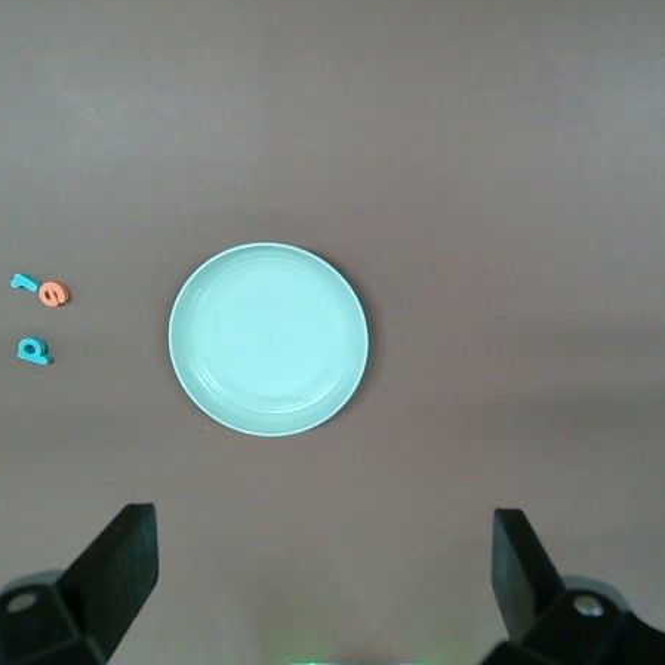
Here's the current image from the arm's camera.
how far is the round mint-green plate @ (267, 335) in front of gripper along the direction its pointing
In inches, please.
16.8 inches
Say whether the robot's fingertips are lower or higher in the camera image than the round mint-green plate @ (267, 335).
lower
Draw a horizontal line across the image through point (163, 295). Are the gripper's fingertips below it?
yes
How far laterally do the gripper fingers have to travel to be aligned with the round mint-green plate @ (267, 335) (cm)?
8.8 centimeters to the left
